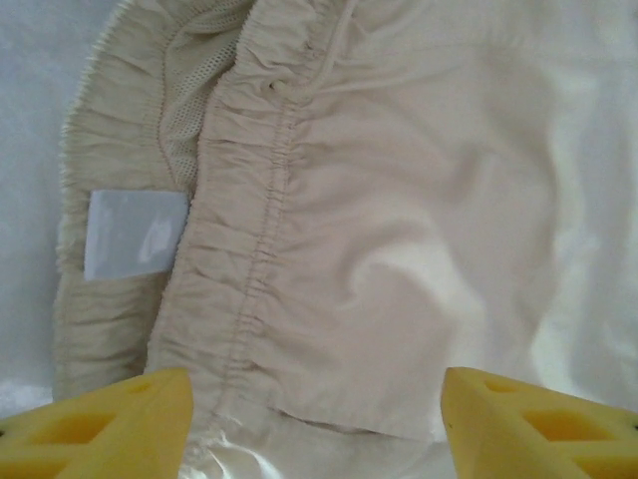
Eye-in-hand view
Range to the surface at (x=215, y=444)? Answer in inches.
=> 8 inches
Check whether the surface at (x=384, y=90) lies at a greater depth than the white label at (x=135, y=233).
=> yes
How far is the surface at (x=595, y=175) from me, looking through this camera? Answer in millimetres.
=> 316 millimetres
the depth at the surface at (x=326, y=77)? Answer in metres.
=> 0.20 metres
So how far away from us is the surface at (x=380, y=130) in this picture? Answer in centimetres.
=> 22 centimetres
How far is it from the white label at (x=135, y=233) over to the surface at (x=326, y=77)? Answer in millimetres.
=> 121 millimetres
